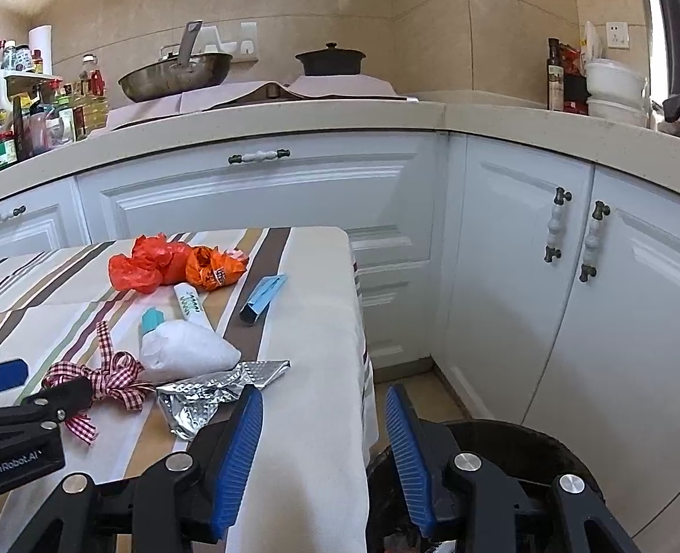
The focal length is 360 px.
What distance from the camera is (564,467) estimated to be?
30.5cm

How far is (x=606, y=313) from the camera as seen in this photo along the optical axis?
405mm

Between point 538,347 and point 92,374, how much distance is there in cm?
63.7

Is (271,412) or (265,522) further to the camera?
(271,412)

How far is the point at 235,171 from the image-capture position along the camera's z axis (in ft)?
2.184

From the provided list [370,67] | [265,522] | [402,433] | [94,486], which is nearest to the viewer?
[94,486]

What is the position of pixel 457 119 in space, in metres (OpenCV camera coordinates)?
(0.245, -0.330, 0.674)

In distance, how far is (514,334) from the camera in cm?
62.8

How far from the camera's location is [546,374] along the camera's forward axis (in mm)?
539

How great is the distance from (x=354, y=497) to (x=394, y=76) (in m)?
1.338

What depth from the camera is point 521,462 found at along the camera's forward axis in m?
0.348

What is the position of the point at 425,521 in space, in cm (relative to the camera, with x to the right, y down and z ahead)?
(1.9, 5.3, 6.3)

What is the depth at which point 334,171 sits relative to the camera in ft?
2.360

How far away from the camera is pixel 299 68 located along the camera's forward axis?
1.082m

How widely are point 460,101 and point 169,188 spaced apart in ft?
2.399

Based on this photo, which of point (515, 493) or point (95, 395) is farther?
point (95, 395)

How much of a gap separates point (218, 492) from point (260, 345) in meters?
0.176
